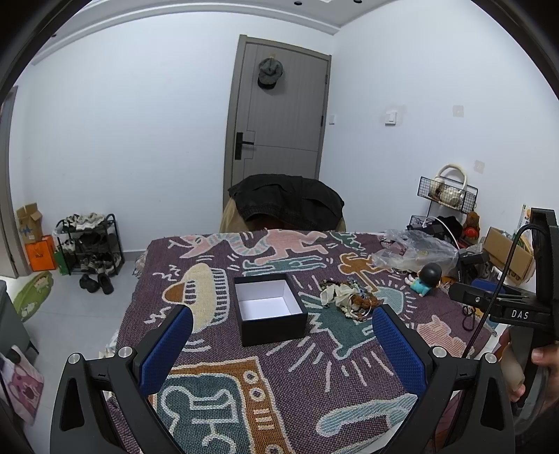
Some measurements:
Taking depth into account, point (158, 180) and the open black box at (271, 311) are 1650 millimeters apart.
A string stretched from point (223, 125) to point (145, 304) would measure 1612 millimeters.
The nearer to the camera, of the patterned woven cloth at (245, 384) and point (466, 247), is the patterned woven cloth at (245, 384).
The real-world distance between the patterned woven cloth at (245, 384) and point (110, 235) is approximately 1884 millimeters.
From the camera's viewpoint, the farther of point (413, 348) and the open black box at (271, 311) is the open black box at (271, 311).
Weighing point (223, 125) against point (405, 161) for camera distance, the nearer is point (405, 161).
Point (405, 161) lies at a distance from point (413, 348) of about 1273 millimeters.
The depth of point (145, 304) is 343 millimeters.
